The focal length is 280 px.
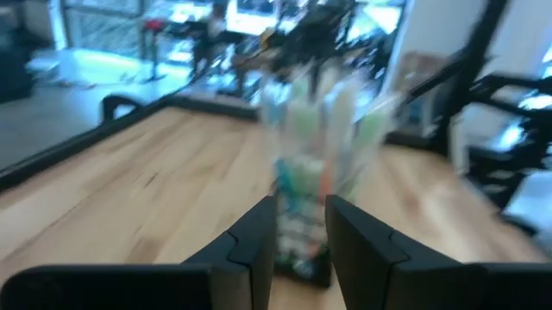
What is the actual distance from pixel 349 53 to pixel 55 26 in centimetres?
502.0

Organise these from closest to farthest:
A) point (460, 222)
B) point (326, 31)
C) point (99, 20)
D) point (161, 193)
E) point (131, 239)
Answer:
point (131, 239) → point (161, 193) → point (460, 222) → point (326, 31) → point (99, 20)

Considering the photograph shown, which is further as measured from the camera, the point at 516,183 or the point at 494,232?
the point at 516,183

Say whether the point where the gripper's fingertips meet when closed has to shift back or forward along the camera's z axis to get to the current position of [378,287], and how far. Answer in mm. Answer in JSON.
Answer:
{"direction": "back", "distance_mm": 45}

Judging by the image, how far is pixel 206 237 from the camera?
0.33m

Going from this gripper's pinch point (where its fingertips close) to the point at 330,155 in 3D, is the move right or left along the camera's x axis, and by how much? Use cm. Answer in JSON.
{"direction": "right", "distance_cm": 3.1}

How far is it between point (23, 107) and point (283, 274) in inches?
138.36

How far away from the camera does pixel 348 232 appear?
0.262ft

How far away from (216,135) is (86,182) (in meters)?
0.28

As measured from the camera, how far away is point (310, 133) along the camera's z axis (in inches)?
8.02

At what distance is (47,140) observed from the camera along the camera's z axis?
2.19m

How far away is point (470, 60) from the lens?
62.4 centimetres

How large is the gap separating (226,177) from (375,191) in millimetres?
260

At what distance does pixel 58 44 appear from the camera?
399.6cm

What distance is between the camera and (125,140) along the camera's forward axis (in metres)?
0.52

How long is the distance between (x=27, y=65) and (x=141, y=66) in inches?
57.20

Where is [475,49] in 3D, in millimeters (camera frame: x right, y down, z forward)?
(439, -240, 613)

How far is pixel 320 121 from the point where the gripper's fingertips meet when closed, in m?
0.10

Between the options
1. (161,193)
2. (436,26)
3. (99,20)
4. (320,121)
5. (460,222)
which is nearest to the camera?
(320,121)

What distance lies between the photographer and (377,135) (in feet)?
0.66

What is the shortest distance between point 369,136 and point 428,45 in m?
4.24

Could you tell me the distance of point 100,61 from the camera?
4263mm

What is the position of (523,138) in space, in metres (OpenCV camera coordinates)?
(0.646, -0.051, 0.725)

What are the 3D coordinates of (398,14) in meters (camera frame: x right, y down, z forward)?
(1.522, -1.818, 3.503)

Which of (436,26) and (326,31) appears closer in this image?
(326,31)

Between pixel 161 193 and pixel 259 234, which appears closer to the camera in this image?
pixel 259 234

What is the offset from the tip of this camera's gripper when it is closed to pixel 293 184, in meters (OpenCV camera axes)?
(0.004, 0.005, 0.140)
